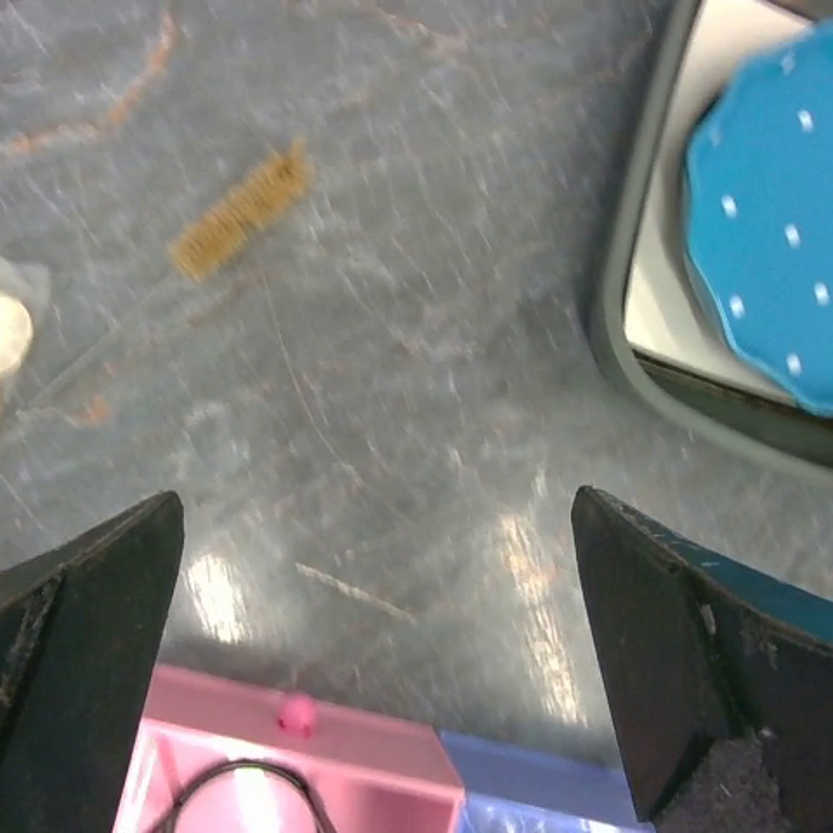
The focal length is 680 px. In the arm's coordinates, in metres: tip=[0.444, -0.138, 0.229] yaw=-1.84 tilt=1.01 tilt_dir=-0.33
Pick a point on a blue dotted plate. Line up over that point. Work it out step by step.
Blue dotted plate: at (809, 160)
Going straight down, the gripper lands at: (343, 505)
Gap right in the picture ≈ 0.237 m
Gap up in the picture ≈ 0.173 m
Picture right, in the arm's axes = (cos(yaw), sin(yaw)) = (cos(-1.84), sin(-1.84)) = (-0.266, -0.964)
Picture up, in the arm's axes = (-sin(yaw), cos(yaw)) = (0.964, -0.266)
Move = gap right · picture right + gap up · picture up = 0.237 · (-0.266, -0.964) + 0.173 · (0.964, -0.266) = (0.104, -0.274) m
Goal = tip + move = (0.444, -0.138) + (0.104, -0.274) = (0.548, -0.412) m
Distance to move = √(0.104² + (-0.274)²) = 0.293 m
Lined up already (within 0.02 m)? 0.293 ≥ 0.02, so no
